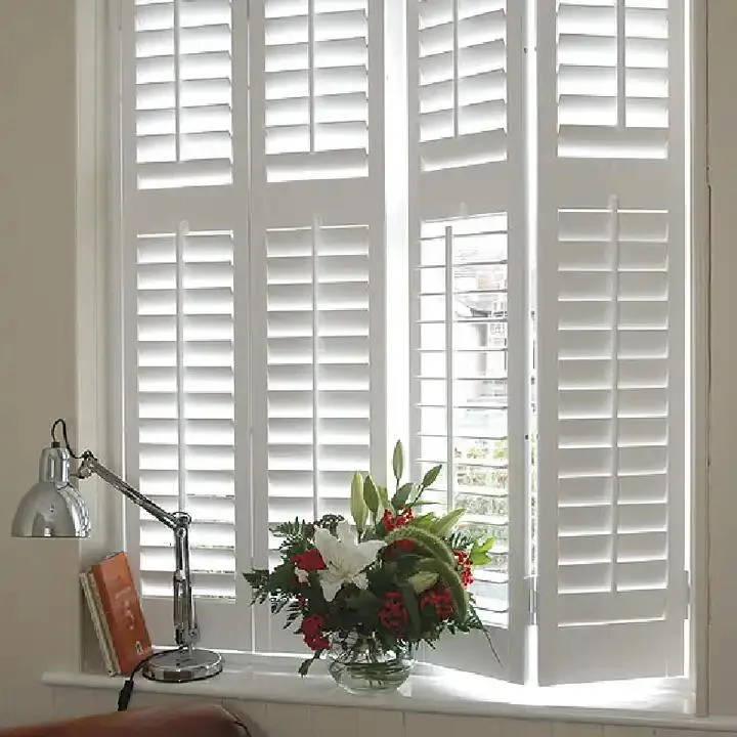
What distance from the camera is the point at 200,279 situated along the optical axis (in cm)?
226

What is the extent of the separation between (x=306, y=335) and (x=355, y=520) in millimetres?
392

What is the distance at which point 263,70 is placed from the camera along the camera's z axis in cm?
222

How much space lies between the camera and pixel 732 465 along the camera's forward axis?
1844 mm

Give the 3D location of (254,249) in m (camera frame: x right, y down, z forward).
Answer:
(-0.23, -0.24, 2.23)

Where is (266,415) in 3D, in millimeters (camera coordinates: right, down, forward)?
(-205, 94, 2221)

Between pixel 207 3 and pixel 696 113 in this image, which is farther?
pixel 207 3

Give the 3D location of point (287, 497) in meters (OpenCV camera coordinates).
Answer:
(-0.16, 0.26, 2.21)

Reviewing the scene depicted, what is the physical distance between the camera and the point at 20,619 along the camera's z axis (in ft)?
7.12

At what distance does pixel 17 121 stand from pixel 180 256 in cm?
41

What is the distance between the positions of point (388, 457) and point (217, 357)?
405mm

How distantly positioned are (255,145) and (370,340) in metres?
0.46

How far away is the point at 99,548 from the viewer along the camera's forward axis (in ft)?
7.38

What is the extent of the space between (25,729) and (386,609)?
0.63m

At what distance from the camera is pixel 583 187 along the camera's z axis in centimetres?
204

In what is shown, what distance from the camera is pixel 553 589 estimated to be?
203 centimetres

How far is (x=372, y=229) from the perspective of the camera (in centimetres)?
218

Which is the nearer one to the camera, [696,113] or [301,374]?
[696,113]

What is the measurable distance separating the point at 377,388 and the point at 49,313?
25.9 inches

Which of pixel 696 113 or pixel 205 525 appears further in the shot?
pixel 205 525

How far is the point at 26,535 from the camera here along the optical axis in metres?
1.90
